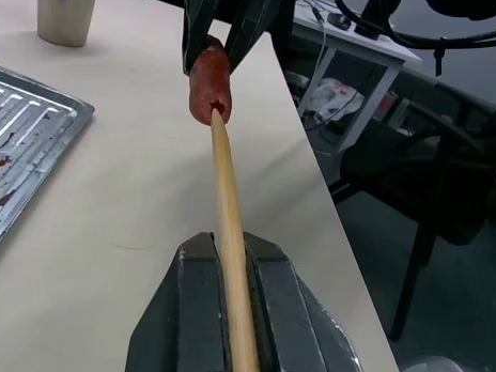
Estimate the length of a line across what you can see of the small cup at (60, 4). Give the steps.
Physical size ~ 5.3 cm
Endpoints: (37, 4), (94, 4)
Apparent size = 94 - 37 = 57 px
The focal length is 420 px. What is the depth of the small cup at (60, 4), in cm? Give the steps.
Distance = focal length * physical size / apparent size = 420 * 5.3 / 57 = 39.1 cm
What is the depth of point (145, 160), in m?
0.288
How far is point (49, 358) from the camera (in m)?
0.161
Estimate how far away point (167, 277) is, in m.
0.075
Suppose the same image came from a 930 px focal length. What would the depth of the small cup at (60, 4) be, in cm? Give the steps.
Distance = focal length * physical size / apparent size = 930 * 5.3 / 57 = 86.5 cm
